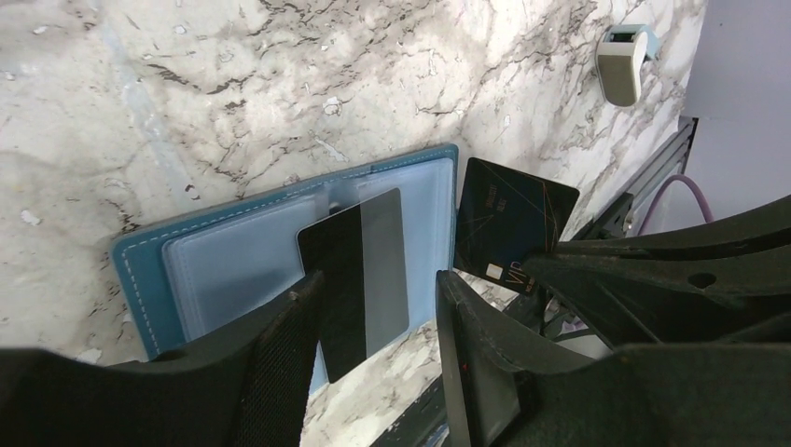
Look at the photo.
lateral move to align with the black card near (518, 205): right 2.7 inches
